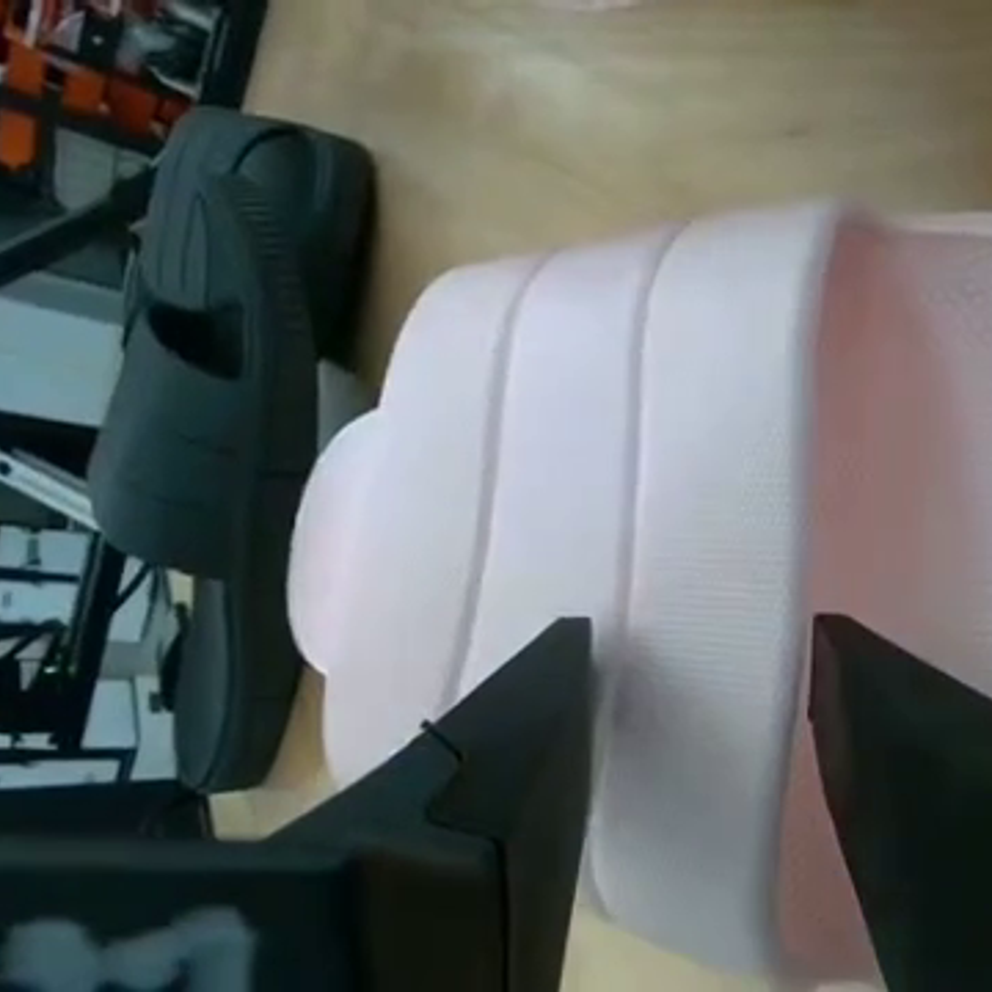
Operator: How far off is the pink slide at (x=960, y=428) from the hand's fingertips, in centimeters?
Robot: Estimated at 4.1cm.
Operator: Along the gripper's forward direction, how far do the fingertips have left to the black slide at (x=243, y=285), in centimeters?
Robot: Looks like 20.0cm.
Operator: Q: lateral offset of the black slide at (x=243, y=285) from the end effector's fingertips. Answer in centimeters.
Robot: About 13.2cm left.
